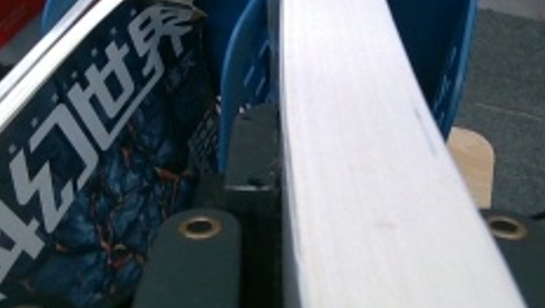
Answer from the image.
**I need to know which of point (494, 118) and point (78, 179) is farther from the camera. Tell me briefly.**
I'd go with point (494, 118).

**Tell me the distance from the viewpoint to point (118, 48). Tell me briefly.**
The camera is 9.0 inches from point (118, 48).

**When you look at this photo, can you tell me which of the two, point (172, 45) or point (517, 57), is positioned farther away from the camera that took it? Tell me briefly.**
Point (517, 57), it's more distant.

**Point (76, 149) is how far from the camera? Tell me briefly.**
Roughly 8.6 inches from the viewpoint.

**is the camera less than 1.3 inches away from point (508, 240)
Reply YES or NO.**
NO

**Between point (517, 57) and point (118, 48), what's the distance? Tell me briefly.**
Roughly 53.1 inches.

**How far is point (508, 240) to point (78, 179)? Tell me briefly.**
It comes to 7.5 inches.

